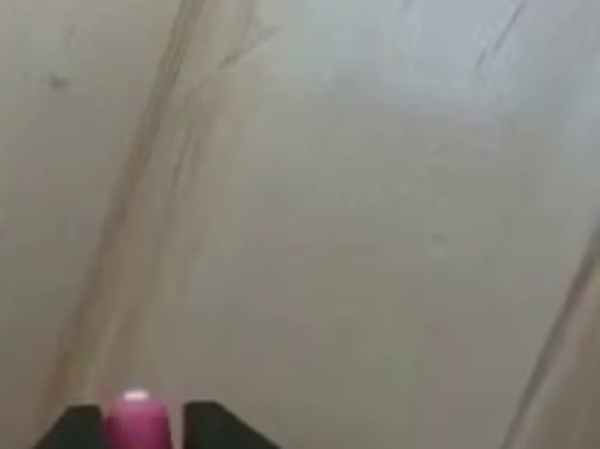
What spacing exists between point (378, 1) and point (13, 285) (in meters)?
0.056

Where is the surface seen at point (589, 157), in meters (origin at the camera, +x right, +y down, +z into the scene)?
(0.033, -0.008, 0.122)

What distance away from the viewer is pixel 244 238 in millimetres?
118

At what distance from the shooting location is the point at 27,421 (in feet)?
0.379

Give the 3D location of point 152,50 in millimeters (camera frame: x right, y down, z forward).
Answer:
(-18, -22, 117)

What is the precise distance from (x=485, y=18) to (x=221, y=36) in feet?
0.101

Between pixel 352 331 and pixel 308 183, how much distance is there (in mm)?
19

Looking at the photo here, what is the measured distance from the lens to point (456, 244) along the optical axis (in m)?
0.121

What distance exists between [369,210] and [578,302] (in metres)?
0.027

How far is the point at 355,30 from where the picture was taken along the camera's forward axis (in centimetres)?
11.9

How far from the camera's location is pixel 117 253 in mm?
117

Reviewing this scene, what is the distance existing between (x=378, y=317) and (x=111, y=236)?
0.112ft

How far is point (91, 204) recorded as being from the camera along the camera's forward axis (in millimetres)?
116

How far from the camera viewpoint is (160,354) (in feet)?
0.385

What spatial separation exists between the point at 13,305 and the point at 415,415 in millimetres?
52

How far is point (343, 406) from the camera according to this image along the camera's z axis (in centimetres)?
12.0

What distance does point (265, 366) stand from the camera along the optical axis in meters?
0.119

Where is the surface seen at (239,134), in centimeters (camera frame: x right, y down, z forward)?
(-0.8, -1.1, 11.8)
